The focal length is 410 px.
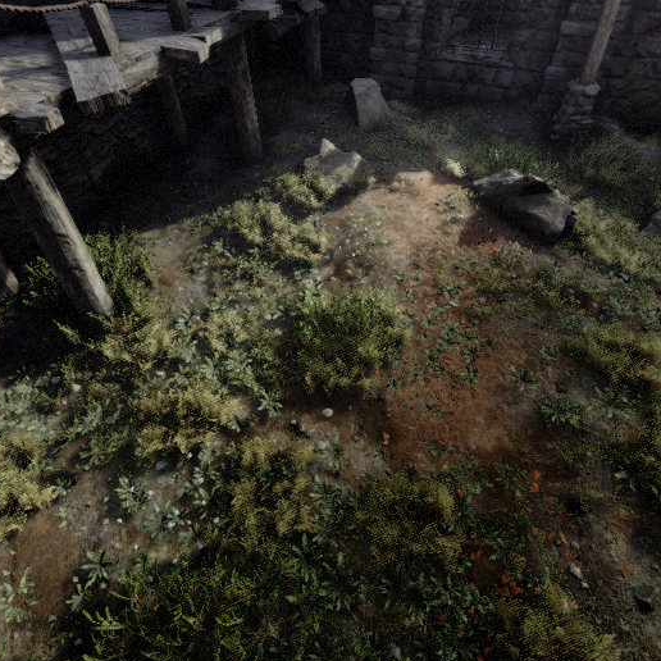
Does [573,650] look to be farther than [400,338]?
No

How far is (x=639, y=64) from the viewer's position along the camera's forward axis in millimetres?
10303

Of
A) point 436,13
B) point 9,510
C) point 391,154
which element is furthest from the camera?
point 436,13

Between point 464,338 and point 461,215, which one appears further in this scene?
point 461,215

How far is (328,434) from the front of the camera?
4.65 metres

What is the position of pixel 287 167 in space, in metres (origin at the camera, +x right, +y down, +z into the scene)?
(-0.84, -3.17, 7.72)

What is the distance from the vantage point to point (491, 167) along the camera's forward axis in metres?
7.67

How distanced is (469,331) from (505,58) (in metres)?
9.68

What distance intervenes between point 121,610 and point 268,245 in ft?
15.6

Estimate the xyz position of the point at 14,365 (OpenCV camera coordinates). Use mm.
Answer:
(-4152, 455, 5242)

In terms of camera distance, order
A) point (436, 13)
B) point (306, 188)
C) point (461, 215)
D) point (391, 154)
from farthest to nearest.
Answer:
point (436, 13)
point (391, 154)
point (306, 188)
point (461, 215)

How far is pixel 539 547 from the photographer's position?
3.89 metres

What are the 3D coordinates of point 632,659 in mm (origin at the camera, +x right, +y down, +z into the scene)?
(2314, 2519, 3415)

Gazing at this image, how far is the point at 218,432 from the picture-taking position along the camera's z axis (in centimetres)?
461

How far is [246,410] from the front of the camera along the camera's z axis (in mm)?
4860

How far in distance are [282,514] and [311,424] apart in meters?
1.01

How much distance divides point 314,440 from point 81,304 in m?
3.36

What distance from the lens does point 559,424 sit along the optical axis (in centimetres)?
454

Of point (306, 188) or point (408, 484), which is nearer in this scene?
point (408, 484)

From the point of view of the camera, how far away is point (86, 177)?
6.96 m

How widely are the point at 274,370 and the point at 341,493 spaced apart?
5.56 ft

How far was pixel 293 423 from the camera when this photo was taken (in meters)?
4.70

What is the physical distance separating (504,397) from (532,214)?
3.21 m
